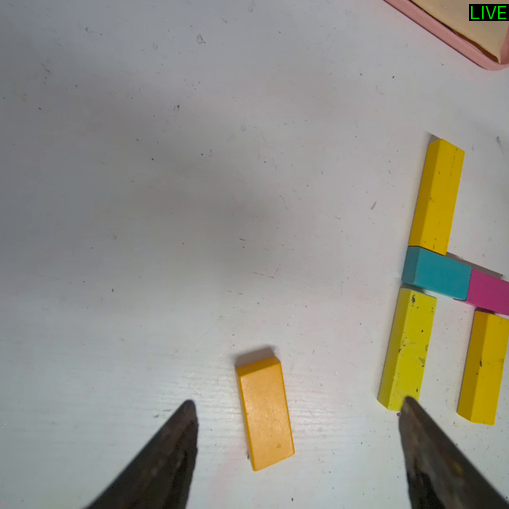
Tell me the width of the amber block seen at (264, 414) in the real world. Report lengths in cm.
2.9 cm
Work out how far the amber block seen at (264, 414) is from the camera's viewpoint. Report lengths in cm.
18.3 cm
